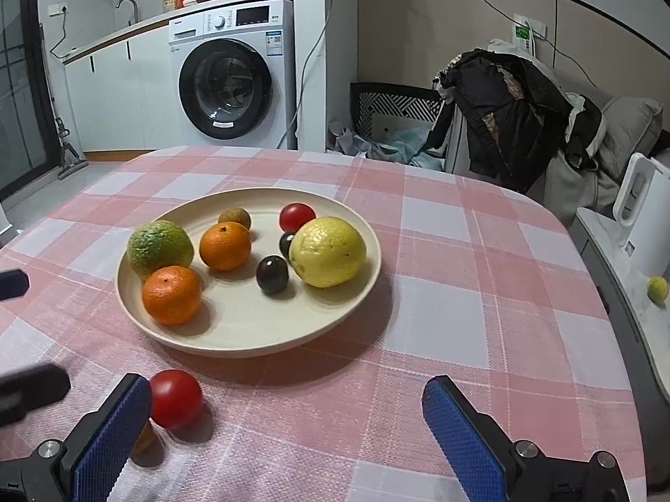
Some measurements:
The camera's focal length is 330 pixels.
### If the centre marker had to be moved to sit on the washing machine at (229,75), should the marker go left or right?
(1) left
(2) right
(1)

### In the camera's image, would moving the yellow fruit at (326,252) straight to the left head it toward the loose red tomato at (175,399)?
(1) no
(2) yes
(2)

### If this photo were rotated 90 degrees counterclockwise, would the yellow fruit at (326,252) be above or below the loose red tomato at (175,399)?
(1) below
(2) above
(2)

### A curtain is raised over the photo from its bottom edge. Which of the yellow fruit at (326,252) or the loose red tomato at (175,399) gets covered first?
(1) the yellow fruit
(2) the loose red tomato
(2)

